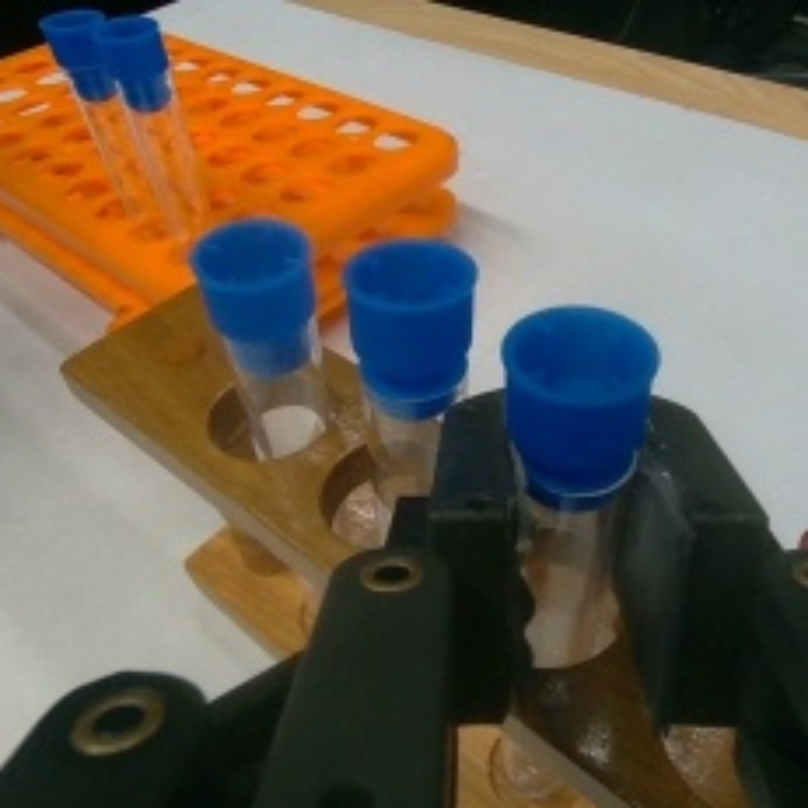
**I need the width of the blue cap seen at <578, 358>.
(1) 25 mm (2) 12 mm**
2

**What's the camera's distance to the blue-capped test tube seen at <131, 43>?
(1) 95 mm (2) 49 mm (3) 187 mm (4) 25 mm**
3

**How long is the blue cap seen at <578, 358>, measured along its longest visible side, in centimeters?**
1.8 cm.

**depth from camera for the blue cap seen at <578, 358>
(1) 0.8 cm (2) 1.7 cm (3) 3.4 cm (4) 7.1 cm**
4

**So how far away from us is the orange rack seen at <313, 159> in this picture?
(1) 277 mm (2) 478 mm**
1

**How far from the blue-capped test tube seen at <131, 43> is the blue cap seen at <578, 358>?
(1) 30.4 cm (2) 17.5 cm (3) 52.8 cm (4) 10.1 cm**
2

